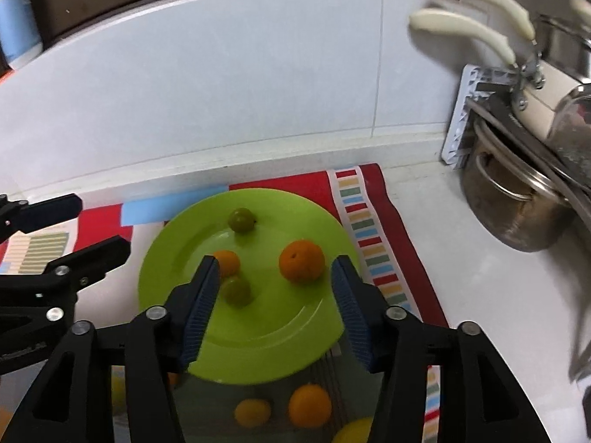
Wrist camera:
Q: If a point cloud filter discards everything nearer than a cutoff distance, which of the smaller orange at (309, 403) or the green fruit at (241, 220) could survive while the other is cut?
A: The green fruit.
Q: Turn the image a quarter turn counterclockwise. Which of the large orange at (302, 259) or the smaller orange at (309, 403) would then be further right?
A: The smaller orange.
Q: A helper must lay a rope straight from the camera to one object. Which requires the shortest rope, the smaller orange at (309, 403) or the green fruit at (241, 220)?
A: The smaller orange.
